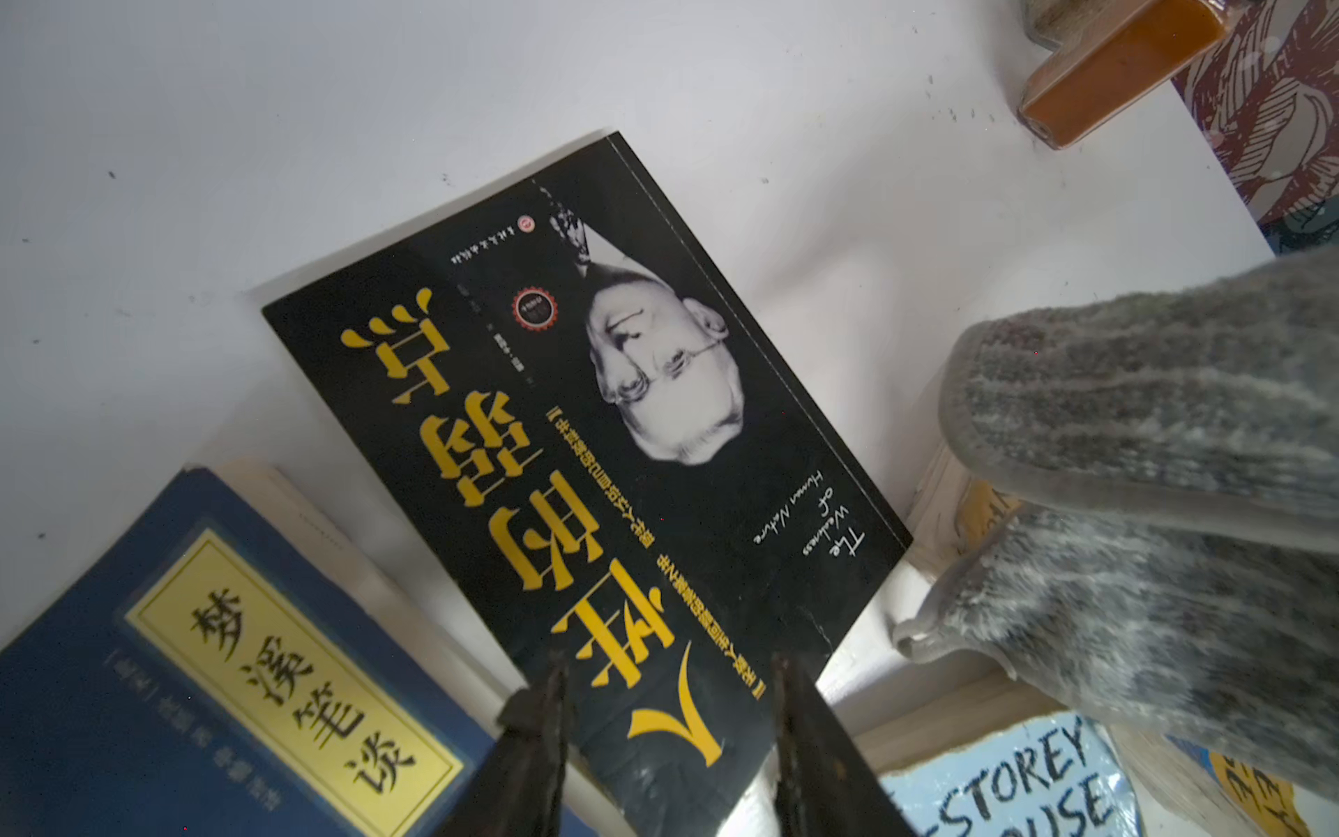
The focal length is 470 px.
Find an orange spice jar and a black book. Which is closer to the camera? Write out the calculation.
Orange spice jar: pixel (1116, 72), depth ≈ 26.6 cm
Black book: pixel (579, 434), depth ≈ 17.2 cm
Compare the depths: 17.2 < 26.6
Answer: black book
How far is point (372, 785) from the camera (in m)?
0.129
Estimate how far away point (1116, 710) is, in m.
0.135
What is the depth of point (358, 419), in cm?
14.9
